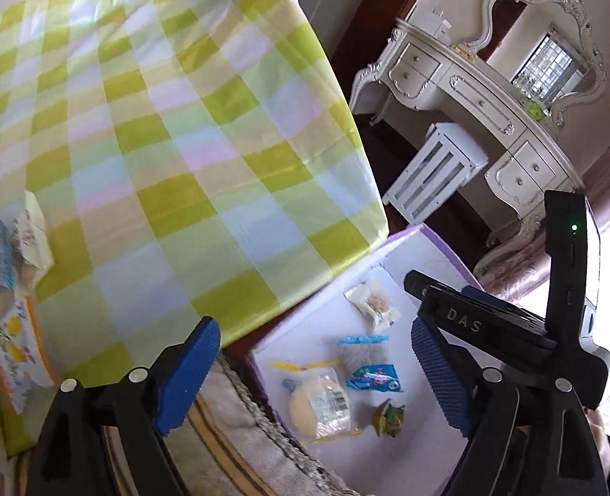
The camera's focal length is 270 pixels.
| nearer the camera, the spot at (329, 18) or the spot at (418, 73) | The spot at (418, 73). |
| the spot at (91, 173) distance from viewpoint | 19.0cm. |
| distance from camera to the spot at (280, 352) | 30.9cm. |
| the spot at (406, 141) depth | 165.3cm. |
| the spot at (101, 167) z-depth | 19.7cm. |
